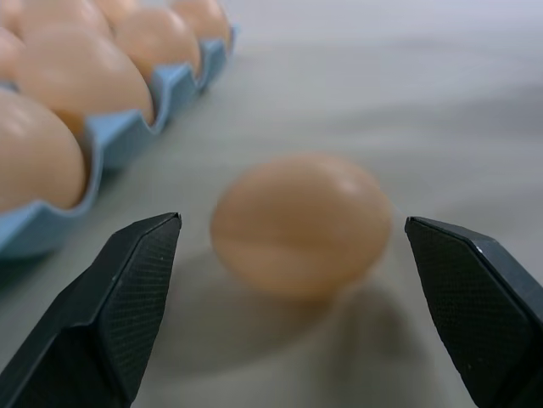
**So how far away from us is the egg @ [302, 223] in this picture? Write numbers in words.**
nine centimetres

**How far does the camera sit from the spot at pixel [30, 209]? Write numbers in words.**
nine centimetres

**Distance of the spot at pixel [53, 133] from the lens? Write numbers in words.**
eleven centimetres

